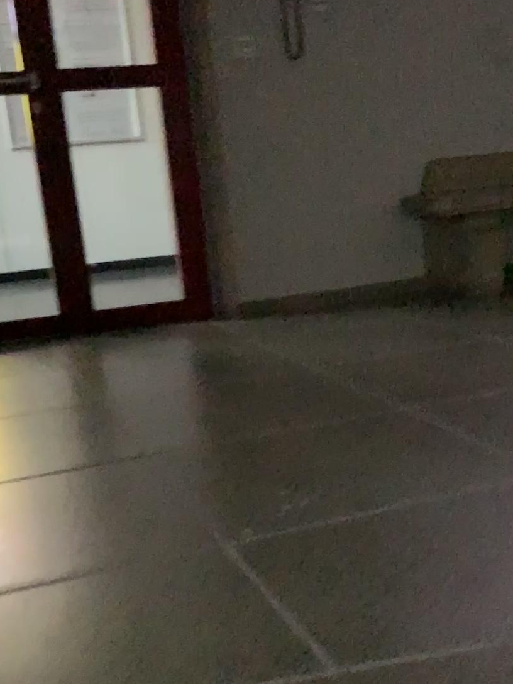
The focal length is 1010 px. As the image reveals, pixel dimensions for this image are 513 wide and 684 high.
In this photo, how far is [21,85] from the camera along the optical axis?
4.31 metres

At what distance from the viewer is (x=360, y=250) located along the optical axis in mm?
4788

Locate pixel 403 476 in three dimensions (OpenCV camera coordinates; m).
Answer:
(0.32, 0.29, 2.17)

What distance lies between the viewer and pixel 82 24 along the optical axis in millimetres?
4648

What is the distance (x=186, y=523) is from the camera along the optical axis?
6.60ft

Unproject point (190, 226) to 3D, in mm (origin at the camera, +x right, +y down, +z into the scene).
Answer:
(-287, -507, 4553)

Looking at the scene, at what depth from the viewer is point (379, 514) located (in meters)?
1.96

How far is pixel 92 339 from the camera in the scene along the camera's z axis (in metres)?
4.21

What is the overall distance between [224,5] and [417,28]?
3.04 ft

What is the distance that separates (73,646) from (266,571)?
37 cm

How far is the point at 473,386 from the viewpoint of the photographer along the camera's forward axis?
2.89 metres

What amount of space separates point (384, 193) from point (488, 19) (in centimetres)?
96

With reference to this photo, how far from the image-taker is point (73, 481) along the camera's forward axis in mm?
2361

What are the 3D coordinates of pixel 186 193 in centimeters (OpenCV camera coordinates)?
(-30, -64, 451)

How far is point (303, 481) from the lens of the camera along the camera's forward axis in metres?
2.20
